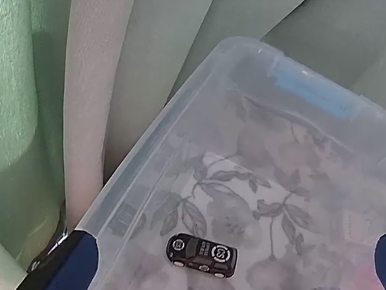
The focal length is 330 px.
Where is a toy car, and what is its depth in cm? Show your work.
Position in the image: (202, 255)
Endpoints: (166, 244), (236, 265)
Apparent size = sqrt((236 - 166)**2 + (265 - 244)**2) = 73 px
Real size ~ 7.1 cm
Distance = focal length * real size / apparent size = 330 * 7.1 / 73 = 32.1 cm
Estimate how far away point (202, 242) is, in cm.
31.1
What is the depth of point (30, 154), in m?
0.32
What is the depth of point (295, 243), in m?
0.37
